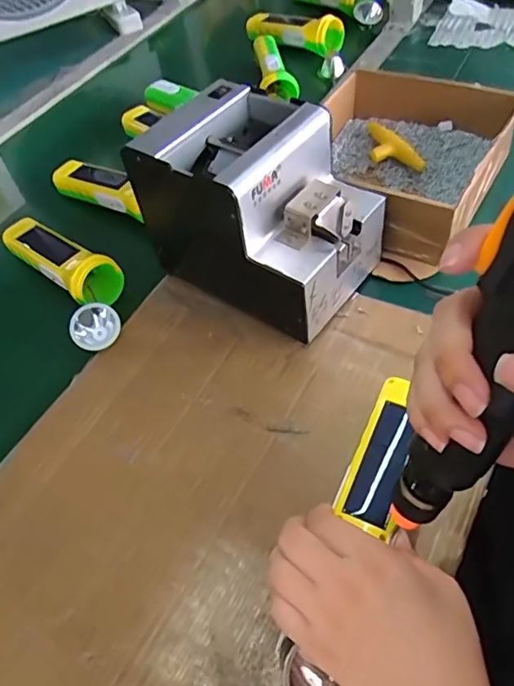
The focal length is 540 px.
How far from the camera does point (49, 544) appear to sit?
15.15 inches

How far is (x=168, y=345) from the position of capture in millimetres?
486

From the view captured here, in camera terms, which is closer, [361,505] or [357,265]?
[361,505]

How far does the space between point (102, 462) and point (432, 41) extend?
75.0 centimetres

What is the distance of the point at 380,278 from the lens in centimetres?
50.8

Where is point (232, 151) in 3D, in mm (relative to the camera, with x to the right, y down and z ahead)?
(-20, -161, 454)

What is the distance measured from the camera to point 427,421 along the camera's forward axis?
0.236 m

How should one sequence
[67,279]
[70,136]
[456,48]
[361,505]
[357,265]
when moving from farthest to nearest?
[70,136], [456,48], [67,279], [357,265], [361,505]

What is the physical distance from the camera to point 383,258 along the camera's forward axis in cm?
52.0

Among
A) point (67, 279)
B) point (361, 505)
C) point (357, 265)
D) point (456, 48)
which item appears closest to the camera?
point (361, 505)

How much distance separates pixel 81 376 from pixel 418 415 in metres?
0.329

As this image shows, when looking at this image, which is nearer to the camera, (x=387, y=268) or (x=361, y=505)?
(x=361, y=505)

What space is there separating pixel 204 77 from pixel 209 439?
938 millimetres

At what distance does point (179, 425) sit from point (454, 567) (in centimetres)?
22.3

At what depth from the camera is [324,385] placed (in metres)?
0.447

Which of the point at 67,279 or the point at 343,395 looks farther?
the point at 67,279

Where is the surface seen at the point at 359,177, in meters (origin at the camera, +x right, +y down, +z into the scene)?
(0.114, -0.184, 0.600)

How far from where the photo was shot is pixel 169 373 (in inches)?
18.34

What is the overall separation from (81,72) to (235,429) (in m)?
0.731

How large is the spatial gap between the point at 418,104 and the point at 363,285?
0.256 m

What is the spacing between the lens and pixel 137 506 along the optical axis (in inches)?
15.76

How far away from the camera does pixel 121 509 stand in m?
0.400

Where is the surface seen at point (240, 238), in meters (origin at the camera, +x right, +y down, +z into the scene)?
(-0.013, -0.081, 0.420)
